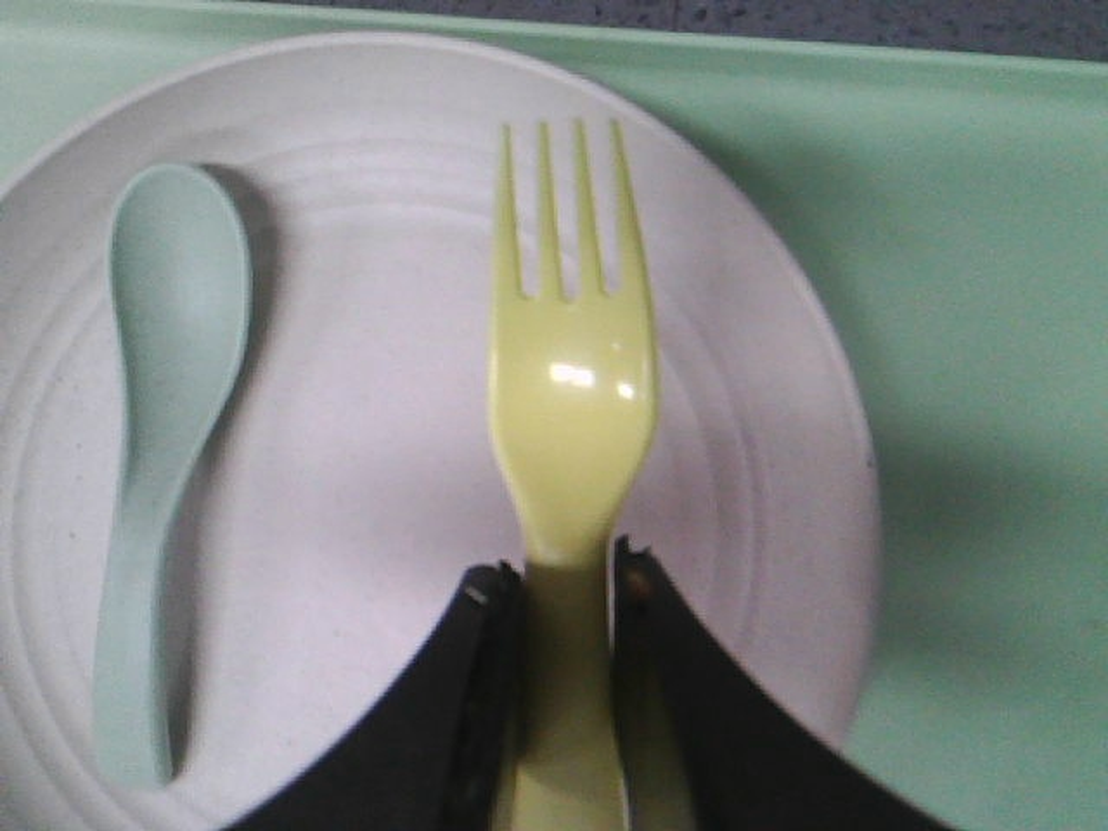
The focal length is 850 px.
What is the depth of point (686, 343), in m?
0.208
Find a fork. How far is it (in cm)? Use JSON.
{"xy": [572, 359], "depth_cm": 11.7}
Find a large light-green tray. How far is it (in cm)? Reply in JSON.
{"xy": [932, 182], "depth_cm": 21.4}
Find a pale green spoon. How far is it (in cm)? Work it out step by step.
Pixel: (179, 258)
Endpoints: (161, 782), (184, 165)
Apparent span = sqrt((184 - 161)^2 + (782 - 165)^2) = 617 px
Real span: about 14.4 cm
Depth = focal length * real span / apparent span = 850 * 14.4 / 617 = 19.8 cm
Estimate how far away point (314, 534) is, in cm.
21.3
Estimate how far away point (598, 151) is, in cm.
19.0
